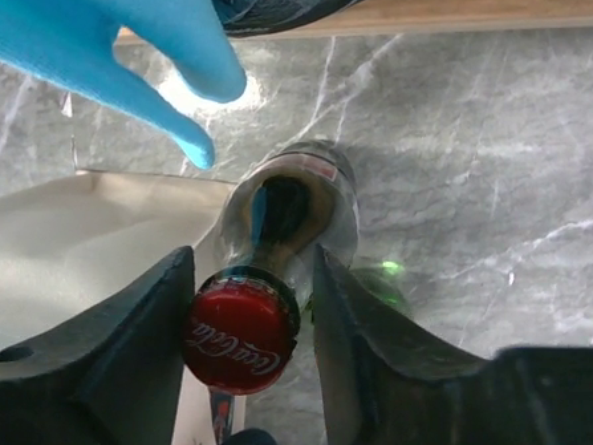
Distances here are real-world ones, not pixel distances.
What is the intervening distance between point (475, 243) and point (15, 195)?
325 mm

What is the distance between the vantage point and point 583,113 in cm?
36.7

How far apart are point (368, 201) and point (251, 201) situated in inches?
8.49

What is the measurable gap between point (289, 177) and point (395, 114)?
200 millimetres

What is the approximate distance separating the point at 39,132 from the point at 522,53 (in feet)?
1.220

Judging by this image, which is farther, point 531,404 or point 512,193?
point 512,193

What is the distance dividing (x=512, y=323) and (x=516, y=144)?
0.135m

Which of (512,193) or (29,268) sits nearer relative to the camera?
(29,268)

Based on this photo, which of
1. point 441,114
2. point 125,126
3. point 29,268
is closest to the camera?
point 29,268

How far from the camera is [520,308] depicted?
0.401 meters

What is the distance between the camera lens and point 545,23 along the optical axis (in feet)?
1.083

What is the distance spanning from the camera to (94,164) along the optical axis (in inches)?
16.15

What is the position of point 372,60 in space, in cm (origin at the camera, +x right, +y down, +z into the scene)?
(5.4, -11.7, 37.3)

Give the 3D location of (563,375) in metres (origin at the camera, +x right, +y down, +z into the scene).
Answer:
(0.017, 0.010, 0.034)

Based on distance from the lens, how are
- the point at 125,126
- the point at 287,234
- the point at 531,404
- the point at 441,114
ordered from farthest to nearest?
the point at 125,126 → the point at 441,114 → the point at 287,234 → the point at 531,404

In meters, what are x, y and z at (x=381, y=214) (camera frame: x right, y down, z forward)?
(0.063, -0.006, 0.396)

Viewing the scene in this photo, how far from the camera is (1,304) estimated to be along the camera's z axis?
195mm

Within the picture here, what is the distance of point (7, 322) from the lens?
0.184 metres

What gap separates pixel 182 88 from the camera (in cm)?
39.0

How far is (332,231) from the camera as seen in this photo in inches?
7.62

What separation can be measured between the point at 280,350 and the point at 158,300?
33 millimetres

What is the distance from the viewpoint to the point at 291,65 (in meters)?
0.379

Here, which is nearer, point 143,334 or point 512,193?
point 143,334
